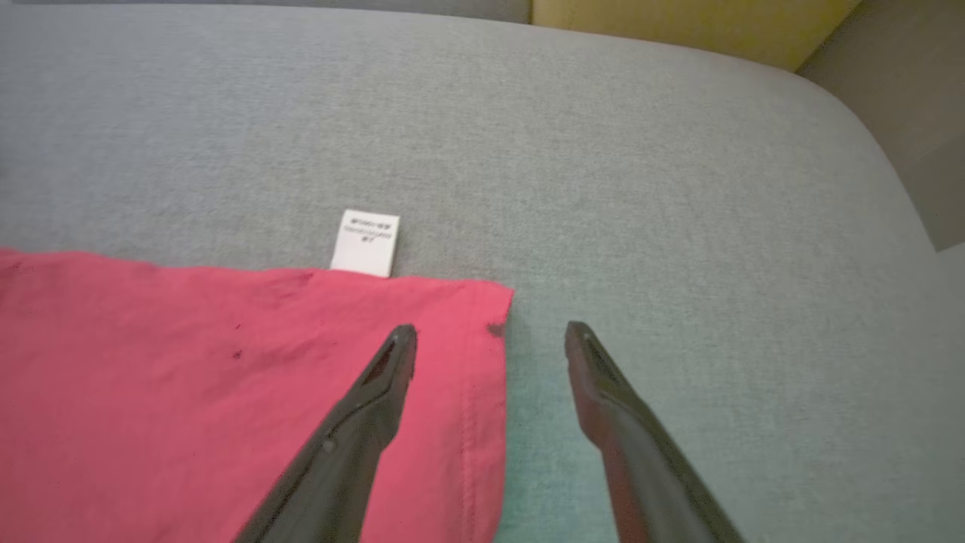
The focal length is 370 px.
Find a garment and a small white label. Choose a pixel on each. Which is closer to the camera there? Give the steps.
Garment: at (226, 393), depth ≈ 14.3 cm
Small white label: at (366, 243), depth ≈ 18.1 cm
Depths: 14.3 < 18.1
Answer: garment
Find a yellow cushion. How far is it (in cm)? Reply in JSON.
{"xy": [678, 31], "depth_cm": 36.5}
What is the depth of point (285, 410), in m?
0.143
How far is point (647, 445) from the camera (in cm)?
6.7
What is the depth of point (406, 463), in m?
0.141
